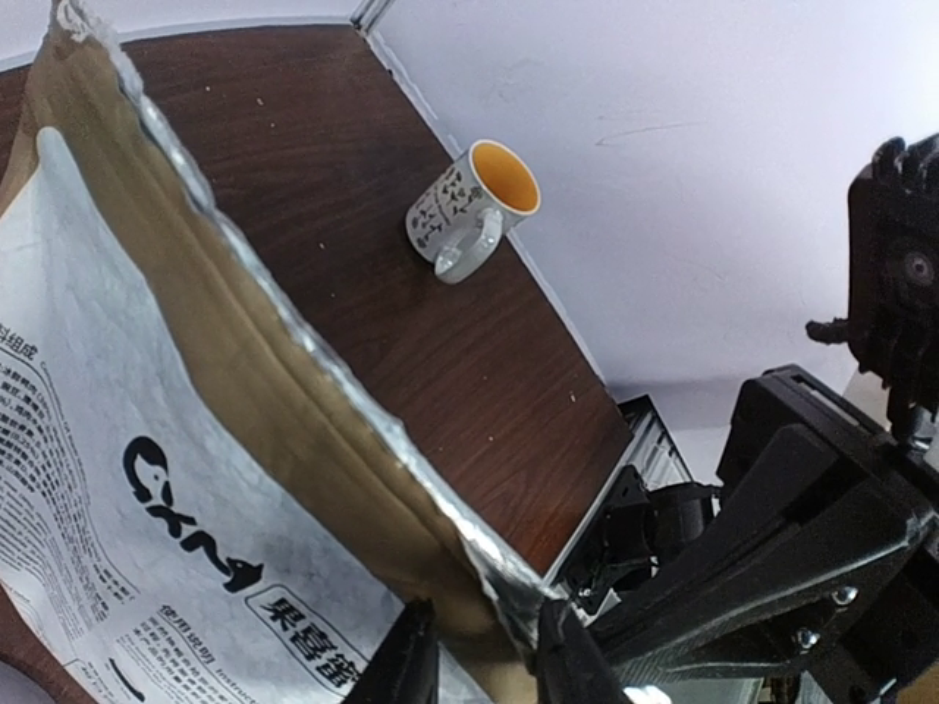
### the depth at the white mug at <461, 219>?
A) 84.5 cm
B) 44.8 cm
B)

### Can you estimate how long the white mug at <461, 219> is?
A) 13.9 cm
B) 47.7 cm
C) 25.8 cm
A)

